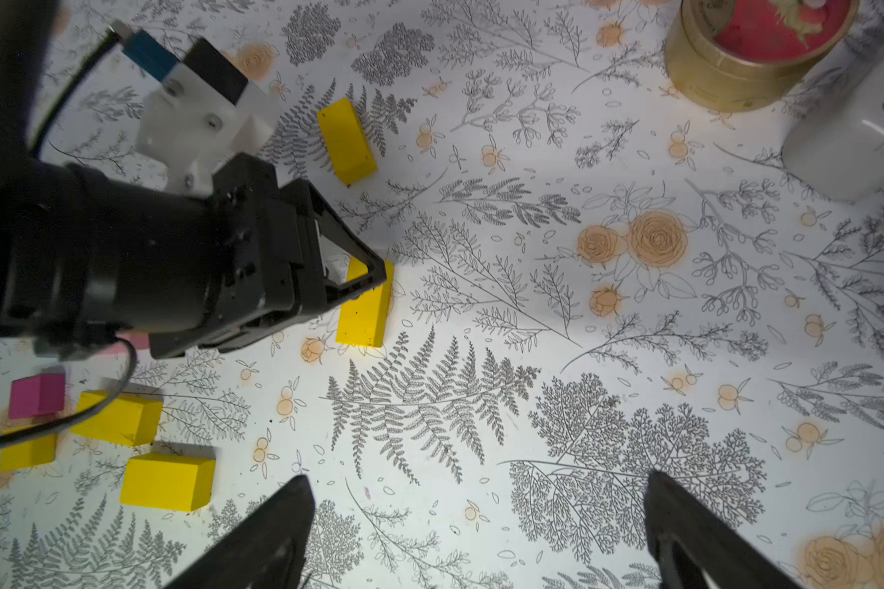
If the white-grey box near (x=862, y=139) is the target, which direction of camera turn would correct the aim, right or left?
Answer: right
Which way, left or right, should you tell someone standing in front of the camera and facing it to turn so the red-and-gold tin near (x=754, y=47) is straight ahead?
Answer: left
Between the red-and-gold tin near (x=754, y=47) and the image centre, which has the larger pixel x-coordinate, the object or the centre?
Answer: the object
